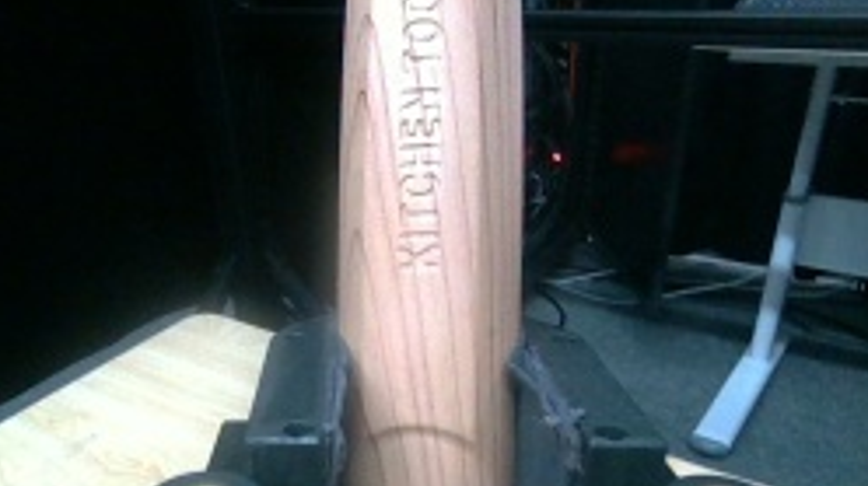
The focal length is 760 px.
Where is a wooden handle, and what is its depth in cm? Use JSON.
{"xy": [432, 78], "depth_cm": 9.3}
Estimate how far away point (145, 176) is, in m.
1.570
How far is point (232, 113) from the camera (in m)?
1.393
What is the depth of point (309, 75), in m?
1.557
